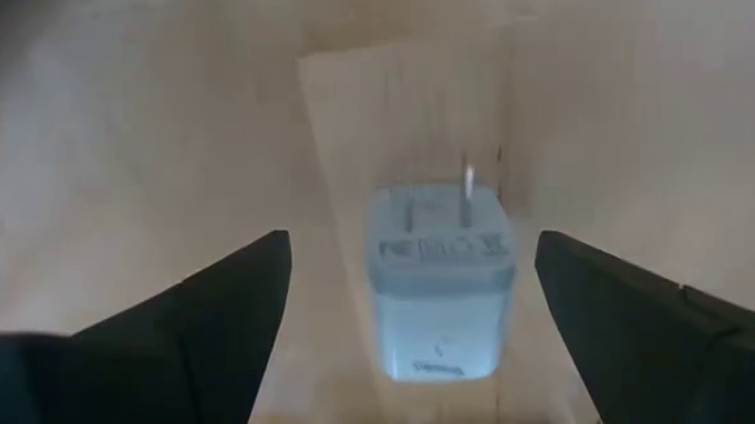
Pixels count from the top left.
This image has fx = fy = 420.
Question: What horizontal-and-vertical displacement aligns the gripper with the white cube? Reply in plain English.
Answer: The alignment correction needed for the white cube in the end effector's frame is 0.2 inches right and 0.1 inches down.

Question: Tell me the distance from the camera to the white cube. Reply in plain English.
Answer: The camera's distance to the white cube comes out to 3.9 inches.

